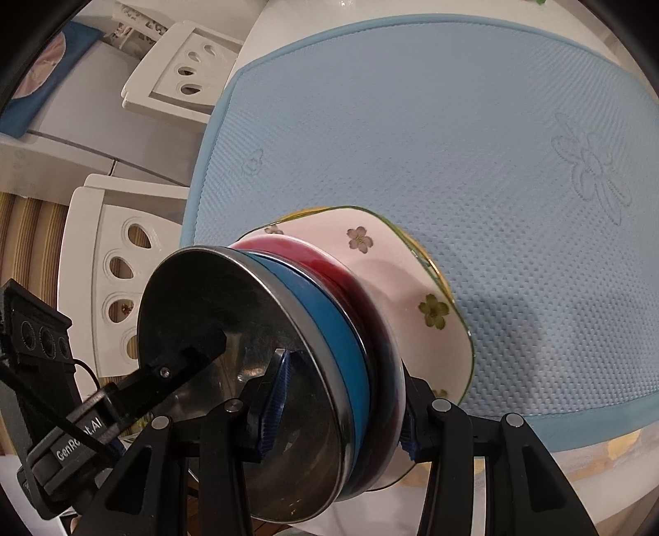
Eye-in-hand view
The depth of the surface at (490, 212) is 15 centimeters.
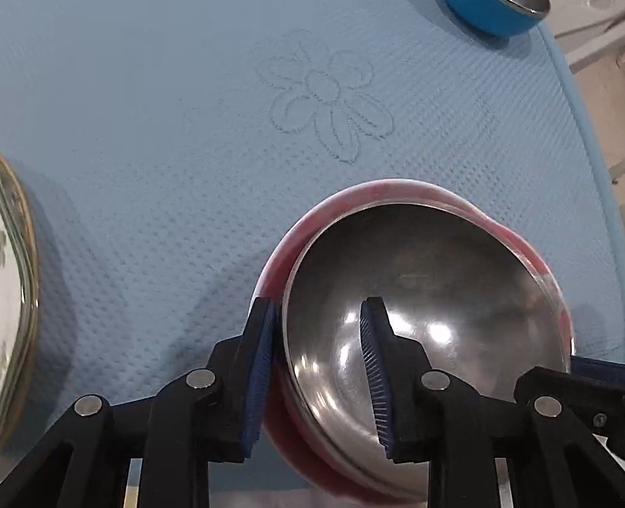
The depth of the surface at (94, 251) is 17 centimeters.
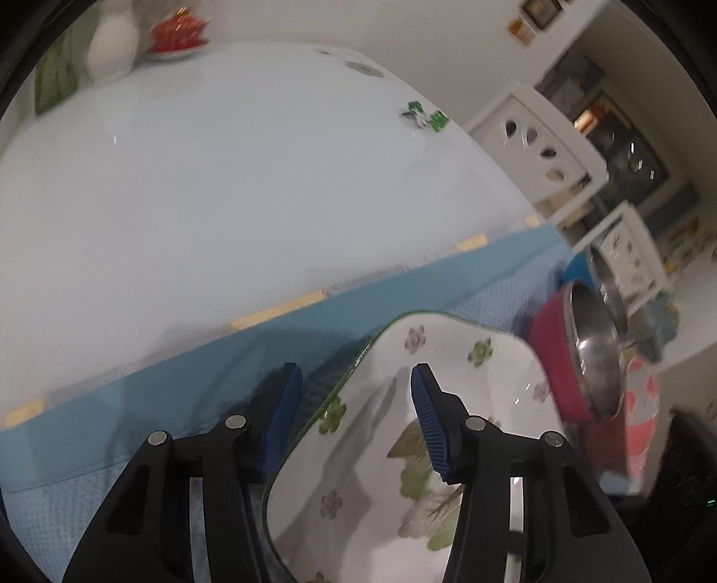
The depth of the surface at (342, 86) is 33 centimeters.
